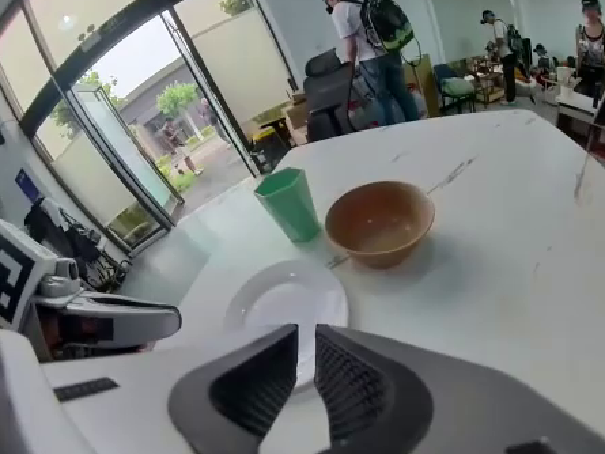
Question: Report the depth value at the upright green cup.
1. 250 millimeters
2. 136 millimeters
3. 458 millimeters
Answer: 1

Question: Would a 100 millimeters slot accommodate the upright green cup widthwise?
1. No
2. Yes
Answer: 2

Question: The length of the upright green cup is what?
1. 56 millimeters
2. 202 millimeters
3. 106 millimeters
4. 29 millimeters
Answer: 3

